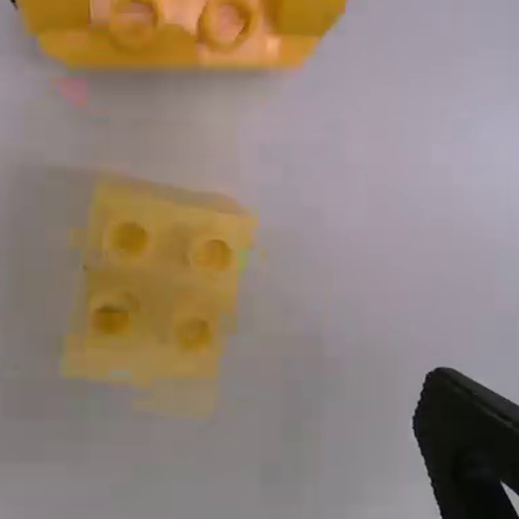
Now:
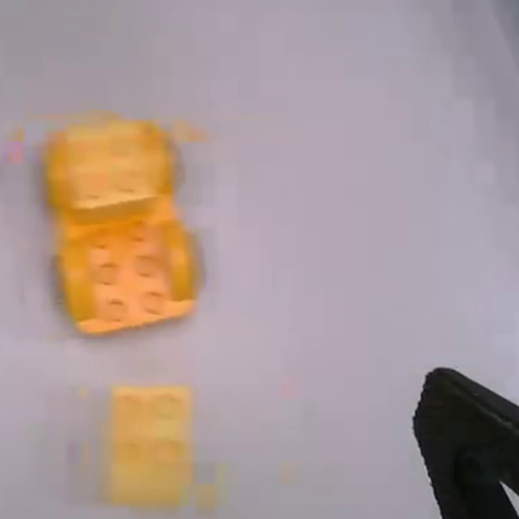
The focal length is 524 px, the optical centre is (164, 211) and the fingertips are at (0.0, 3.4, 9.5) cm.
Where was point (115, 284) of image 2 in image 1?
out of view
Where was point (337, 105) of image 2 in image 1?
out of view
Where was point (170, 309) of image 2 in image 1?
[256, 51]
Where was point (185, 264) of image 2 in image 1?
out of view
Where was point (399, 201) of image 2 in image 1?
out of view
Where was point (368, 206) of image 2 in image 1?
out of view
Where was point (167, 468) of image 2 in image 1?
[180, 356]
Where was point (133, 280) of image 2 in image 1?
out of view
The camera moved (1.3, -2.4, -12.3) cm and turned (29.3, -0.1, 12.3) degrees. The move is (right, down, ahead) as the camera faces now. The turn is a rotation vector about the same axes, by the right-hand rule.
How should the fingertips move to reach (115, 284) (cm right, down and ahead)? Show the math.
In image 1: out of view, so can't triangulate
Depth ≈ 21.8 cm
Right of the camera = (x - centre x) · depth / focal length = (115 - 164) · 21.8 / 524 = -2.0 cm
Down from the camera = (y - centre y) · depth / focal length = (284 - 211) · 21.8 / 524 = 3.0 cm
Offset = (right, down, depth) - fingertips = (-2.0, 3.0, 21.8) - (0.0, 3.4, 9.5) = (-2.0, -0.4, 12.3) cm
Between the fingers? no
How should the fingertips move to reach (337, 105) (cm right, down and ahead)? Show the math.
In image 1: out of view, so can't triangulate
Depth ≈ 28.0 cm
Right of the camera = (x - centre x) · depth / focal length = (337 - 164) · 28.0 / 524 = 9.2 cm
Down from the camera = (y - centre y) · depth / focal length = (105 - 211) · 28.0 / 524 = -5.7 cm
Offset = (right, down, depth) - fingertips = (9.2, -5.7, 28.0) - (0.0, 3.4, 9.5) = (9.2, -9.1, 18.5) cm
Between the fingers? no
